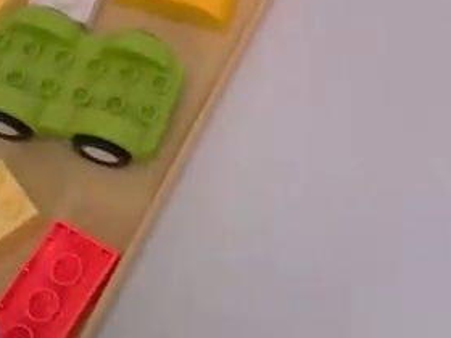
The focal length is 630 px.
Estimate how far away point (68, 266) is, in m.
0.26
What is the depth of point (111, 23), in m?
0.33
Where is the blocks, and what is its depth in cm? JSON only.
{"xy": [55, 300], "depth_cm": 25.6}
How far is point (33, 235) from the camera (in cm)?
27.5
